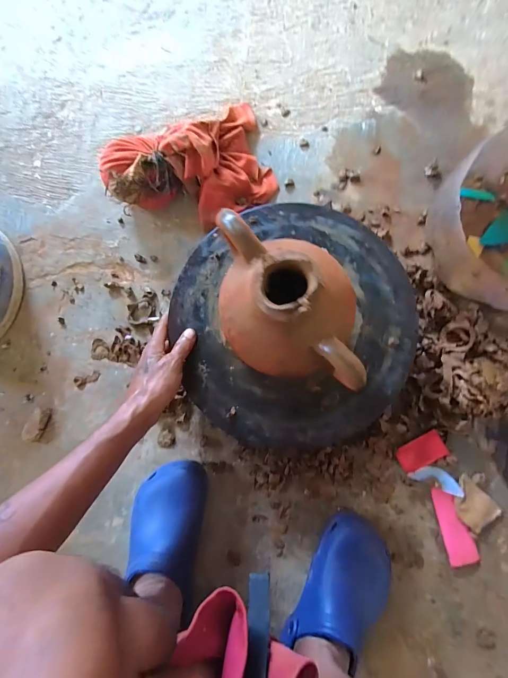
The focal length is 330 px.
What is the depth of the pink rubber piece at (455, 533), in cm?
48.9
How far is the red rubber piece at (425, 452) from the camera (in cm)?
50.3
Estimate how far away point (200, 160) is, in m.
0.49
